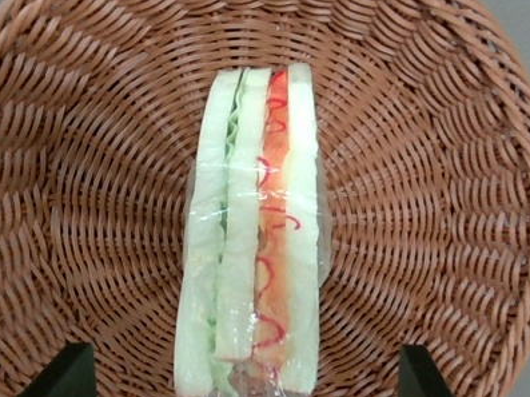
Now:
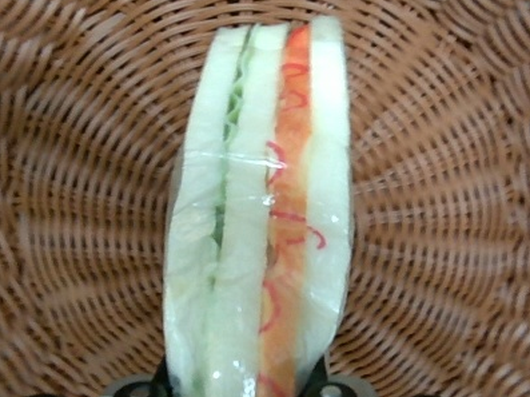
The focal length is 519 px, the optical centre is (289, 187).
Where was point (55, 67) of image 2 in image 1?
[90, 92]
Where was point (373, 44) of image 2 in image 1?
[340, 86]
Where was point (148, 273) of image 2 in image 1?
[156, 259]
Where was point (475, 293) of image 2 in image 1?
[415, 282]
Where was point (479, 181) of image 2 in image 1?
[419, 193]
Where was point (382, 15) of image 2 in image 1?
[348, 63]
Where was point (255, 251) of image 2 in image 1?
[250, 234]
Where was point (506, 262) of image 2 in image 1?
[440, 258]
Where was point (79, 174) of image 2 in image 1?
[104, 177]
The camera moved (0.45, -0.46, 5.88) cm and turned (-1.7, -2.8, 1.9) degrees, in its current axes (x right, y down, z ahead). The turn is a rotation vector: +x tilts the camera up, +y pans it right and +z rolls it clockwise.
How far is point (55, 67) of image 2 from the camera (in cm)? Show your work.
Match in image 1: (90, 92)
Lens distortion: small
Corrected for the turn = (90, 92) rotated by (1.7, 2.8, -1.9) degrees = (114, 84)
Parallax in x = 114 - 55 = 59 px
Pixels from centre = 114 - 289 = -175 px
Depth = (focal length * move right - pixels from centre * move ahead) / parallax = (519 * 0.45 - (-175) * 5.88) / 59 = (233.55 - (-1029)) / 59 = 1262.55 / 59 = 21.4 cm
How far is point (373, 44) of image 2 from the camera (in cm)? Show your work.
Match in image 1: (340, 86)
Lens distortion: small
Corrected for the turn = (340, 86) rotated by (1.7, 2.8, -1.9) degrees = (362, 67)
Parallax in y = 67 - 44 = 23 px
Pixels from centre = 67 - 187 = -120 px
Depth = (focal length * move down - pixels from centre * move ahead) / parallax = (519 * (-0.46) - (-120) * 5.88) / 23 = (-238.74 - (-705.6)) / 23 = 466.86 / 23 = 20.3 cm
